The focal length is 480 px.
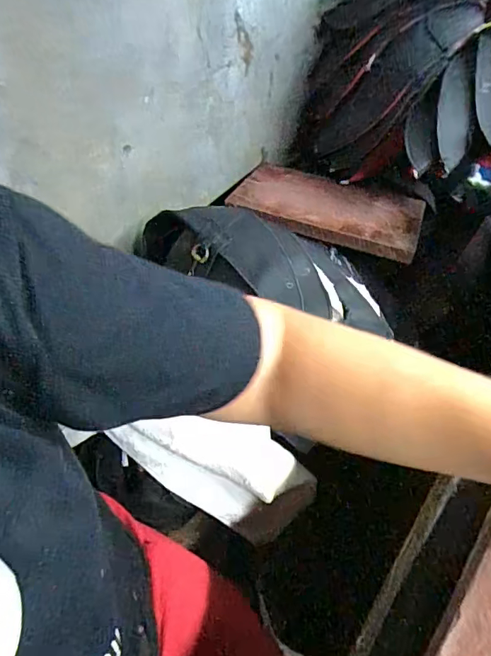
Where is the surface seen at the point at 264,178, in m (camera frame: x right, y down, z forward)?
(0.031, -0.245, 0.783)

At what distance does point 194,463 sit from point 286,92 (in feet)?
2.03

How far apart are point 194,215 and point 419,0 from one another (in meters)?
0.41

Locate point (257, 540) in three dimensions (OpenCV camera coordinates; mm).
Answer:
(14, 255, 574)

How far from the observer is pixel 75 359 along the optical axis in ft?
0.71

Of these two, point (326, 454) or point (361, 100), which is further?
point (361, 100)

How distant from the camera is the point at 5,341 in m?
0.19

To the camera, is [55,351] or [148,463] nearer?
[55,351]

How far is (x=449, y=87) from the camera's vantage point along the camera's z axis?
0.63 metres

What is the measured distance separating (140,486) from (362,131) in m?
0.60

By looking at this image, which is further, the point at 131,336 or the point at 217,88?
the point at 217,88

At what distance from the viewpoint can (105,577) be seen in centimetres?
30.3

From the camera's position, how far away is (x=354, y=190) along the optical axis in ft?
2.56

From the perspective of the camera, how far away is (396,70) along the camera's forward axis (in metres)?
0.67

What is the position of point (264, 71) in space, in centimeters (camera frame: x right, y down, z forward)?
(3.0, -39.4, 73.4)

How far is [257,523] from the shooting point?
1.873 ft

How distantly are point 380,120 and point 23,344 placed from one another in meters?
0.66

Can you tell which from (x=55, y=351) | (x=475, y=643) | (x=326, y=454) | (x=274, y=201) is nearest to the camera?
(x=55, y=351)

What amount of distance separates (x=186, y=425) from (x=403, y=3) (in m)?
0.62

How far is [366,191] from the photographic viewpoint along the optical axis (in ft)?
2.57

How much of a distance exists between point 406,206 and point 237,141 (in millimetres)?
284

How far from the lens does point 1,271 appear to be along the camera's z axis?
18.5cm

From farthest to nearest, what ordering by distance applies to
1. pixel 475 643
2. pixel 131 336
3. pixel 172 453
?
pixel 172 453 > pixel 475 643 > pixel 131 336
